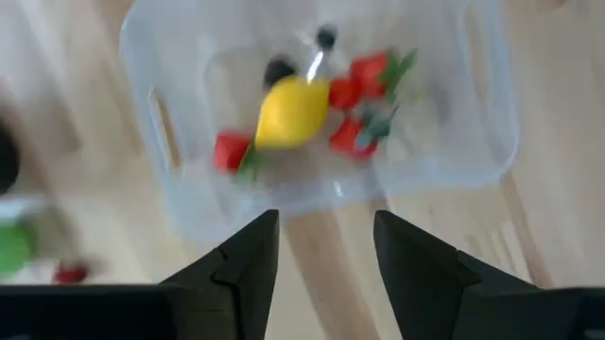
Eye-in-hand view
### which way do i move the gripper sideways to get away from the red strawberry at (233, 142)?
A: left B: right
B: right

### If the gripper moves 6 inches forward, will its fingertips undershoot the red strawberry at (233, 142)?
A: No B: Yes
A: No

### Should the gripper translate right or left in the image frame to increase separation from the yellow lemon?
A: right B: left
A: right

